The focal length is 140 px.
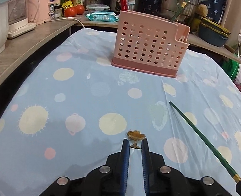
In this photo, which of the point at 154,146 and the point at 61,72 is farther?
the point at 61,72

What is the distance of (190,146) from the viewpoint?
0.213m

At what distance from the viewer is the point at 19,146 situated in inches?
6.85

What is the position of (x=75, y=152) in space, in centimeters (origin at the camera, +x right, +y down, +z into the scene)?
(-6.8, 7.8, 18.7)

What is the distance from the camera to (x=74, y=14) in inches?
29.13

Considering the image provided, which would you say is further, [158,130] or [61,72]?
[61,72]

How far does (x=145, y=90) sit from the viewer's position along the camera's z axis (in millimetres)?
306

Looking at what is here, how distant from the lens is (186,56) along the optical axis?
0.511 meters

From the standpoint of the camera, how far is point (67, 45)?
43.1 centimetres

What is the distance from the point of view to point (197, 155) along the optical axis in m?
0.200

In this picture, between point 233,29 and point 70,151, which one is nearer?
point 70,151

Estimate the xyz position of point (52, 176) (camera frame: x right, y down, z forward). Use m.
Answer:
(-0.097, 0.106, 0.154)

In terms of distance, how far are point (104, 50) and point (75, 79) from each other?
165 millimetres

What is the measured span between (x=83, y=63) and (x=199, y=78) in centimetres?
34.8

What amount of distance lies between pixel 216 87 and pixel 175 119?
24.0 centimetres

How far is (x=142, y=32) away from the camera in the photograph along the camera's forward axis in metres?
0.300

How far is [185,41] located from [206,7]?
2.805 ft
